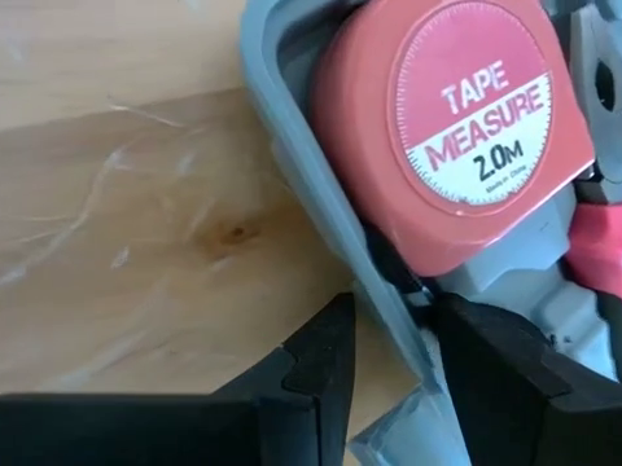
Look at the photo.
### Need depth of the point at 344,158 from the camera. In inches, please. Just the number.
3.3

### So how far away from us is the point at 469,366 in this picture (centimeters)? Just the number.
7.9

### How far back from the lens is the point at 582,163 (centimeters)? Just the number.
9.9

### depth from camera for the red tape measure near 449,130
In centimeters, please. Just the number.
8.5

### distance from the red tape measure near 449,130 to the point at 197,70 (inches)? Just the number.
2.2

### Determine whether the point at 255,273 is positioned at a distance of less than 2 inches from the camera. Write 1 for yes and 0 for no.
0

